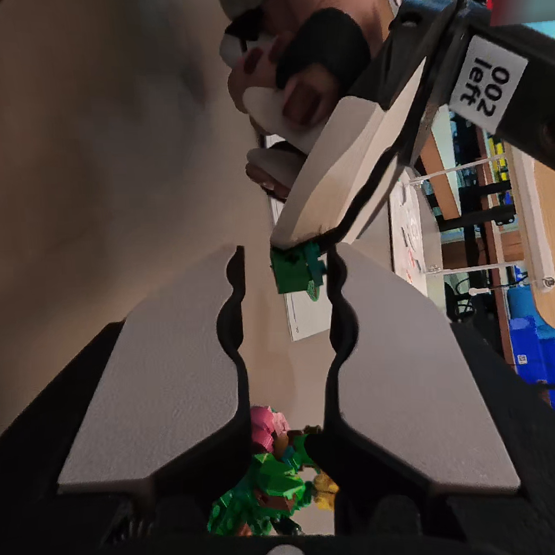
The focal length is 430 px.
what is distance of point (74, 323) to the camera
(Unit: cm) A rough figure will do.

15 centimetres.

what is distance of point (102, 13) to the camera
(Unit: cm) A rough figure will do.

19 centimetres.

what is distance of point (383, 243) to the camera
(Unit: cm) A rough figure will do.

51 centimetres.

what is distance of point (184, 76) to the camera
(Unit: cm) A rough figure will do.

23 centimetres.

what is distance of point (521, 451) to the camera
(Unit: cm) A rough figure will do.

7 centimetres.

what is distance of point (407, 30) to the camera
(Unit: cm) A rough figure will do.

14 centimetres.

